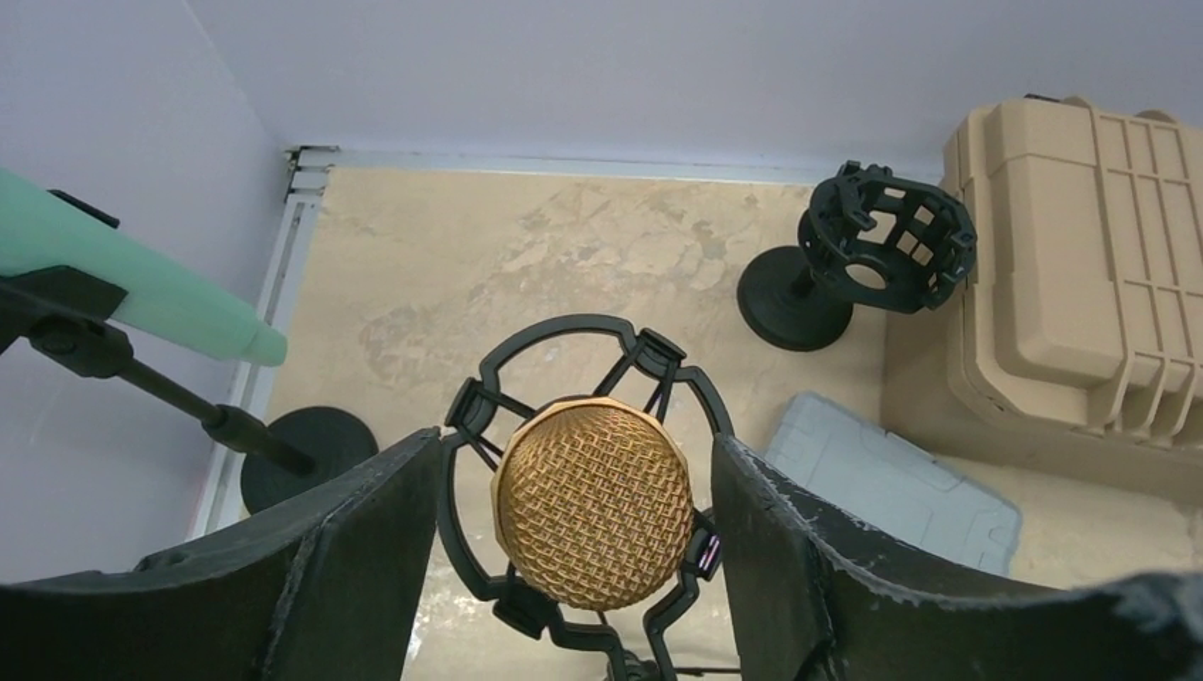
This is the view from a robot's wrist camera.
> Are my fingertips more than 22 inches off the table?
No.
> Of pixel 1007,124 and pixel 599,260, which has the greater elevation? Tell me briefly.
Pixel 1007,124 is higher.
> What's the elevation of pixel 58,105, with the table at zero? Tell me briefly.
Its height is 8.2 inches.
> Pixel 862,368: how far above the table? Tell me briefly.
It's 0.0 inches up.
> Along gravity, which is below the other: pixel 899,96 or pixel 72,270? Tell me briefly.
Pixel 899,96 is lower.
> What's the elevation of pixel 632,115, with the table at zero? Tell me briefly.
It's 2.2 inches up.
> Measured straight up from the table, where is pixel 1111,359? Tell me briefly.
Its height is 8.4 inches.
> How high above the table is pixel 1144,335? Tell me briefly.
Its height is 8.5 inches.
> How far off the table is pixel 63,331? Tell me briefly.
Its height is 11.0 inches.
